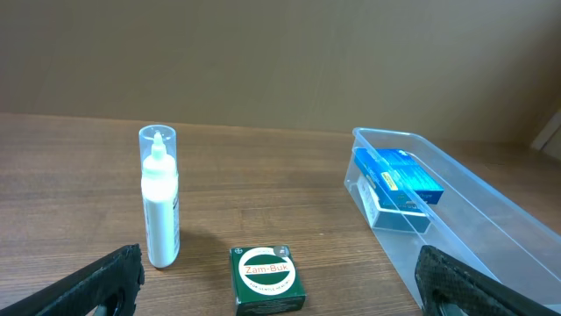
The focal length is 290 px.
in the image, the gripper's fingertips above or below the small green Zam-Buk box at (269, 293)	Above.
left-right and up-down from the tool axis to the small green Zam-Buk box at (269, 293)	Left 0.010 m, down 0.150 m.
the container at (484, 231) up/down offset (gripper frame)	Down 0.167 m.
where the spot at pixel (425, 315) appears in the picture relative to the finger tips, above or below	Below.
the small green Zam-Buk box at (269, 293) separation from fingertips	0.184 m.
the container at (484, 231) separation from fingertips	0.372 m.
